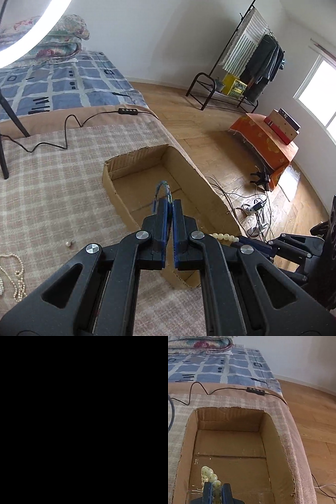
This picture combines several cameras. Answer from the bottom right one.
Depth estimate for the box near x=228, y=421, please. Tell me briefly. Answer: The range from the camera to the box near x=228, y=421 is 35.3 cm.
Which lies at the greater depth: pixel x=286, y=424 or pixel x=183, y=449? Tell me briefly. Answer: Of pixel x=286, y=424 and pixel x=183, y=449, the more remote from the camera is pixel x=286, y=424.
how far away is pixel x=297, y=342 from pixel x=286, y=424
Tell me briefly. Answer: Between pixel x=286, y=424 and pixel x=297, y=342, the distance is 144.0 cm.
